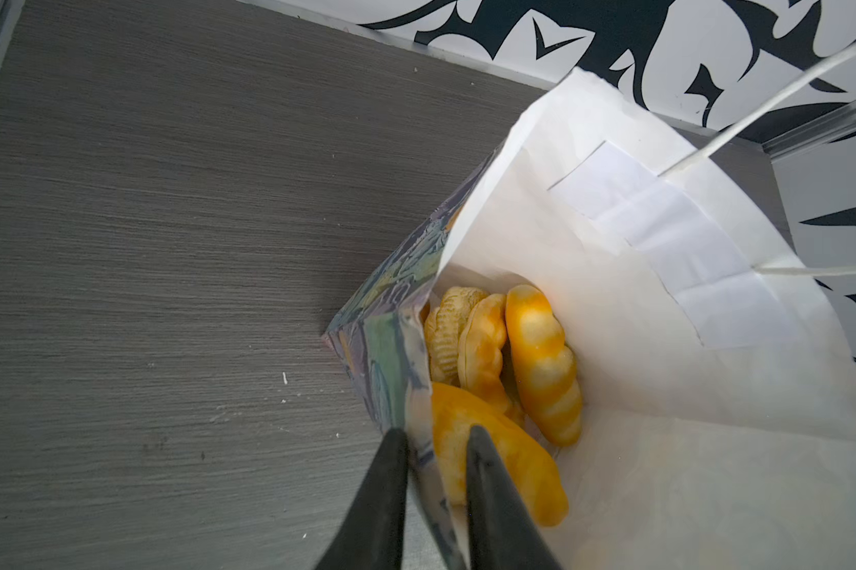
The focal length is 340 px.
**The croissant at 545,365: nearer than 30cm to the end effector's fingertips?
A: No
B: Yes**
B

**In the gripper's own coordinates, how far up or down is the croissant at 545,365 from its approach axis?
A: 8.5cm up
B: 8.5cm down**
B

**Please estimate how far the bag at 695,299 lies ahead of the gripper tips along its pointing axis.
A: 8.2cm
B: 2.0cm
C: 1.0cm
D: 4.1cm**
A

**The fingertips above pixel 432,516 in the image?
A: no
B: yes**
B

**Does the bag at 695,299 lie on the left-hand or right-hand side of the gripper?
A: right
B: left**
A

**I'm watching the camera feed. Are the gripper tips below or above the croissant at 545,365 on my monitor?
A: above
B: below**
B

